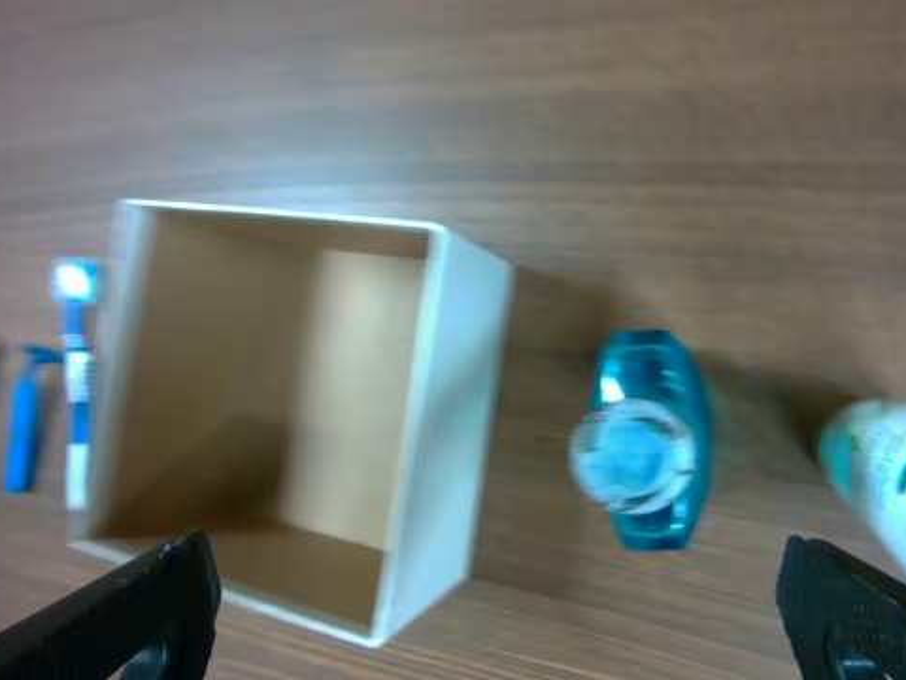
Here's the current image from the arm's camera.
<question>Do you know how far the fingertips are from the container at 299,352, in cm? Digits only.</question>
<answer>33.7</answer>
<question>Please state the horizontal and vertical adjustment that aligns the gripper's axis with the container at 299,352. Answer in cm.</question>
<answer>left by 14.2; down by 10.4</answer>
